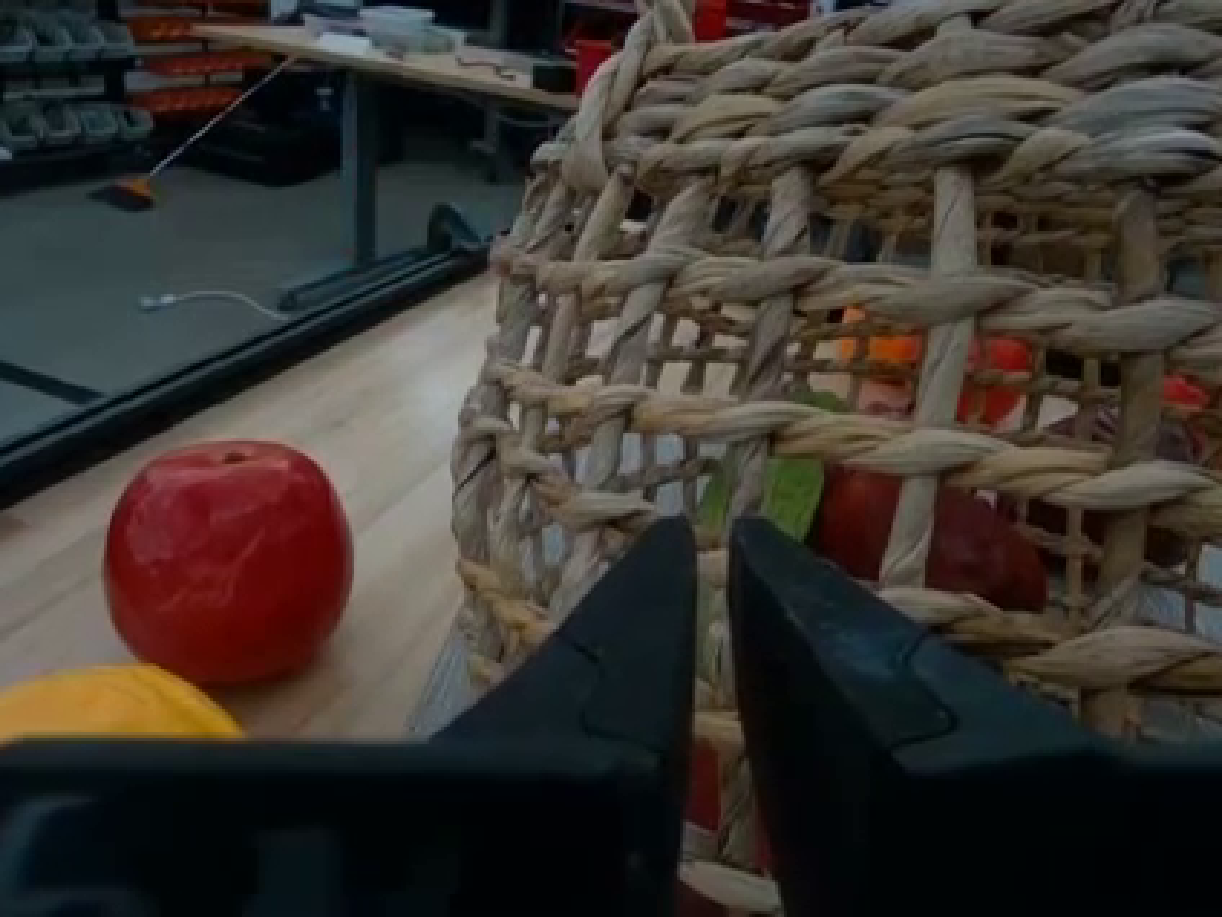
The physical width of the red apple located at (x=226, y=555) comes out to 7.8 cm.
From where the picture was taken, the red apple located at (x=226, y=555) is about 29.6 cm away.
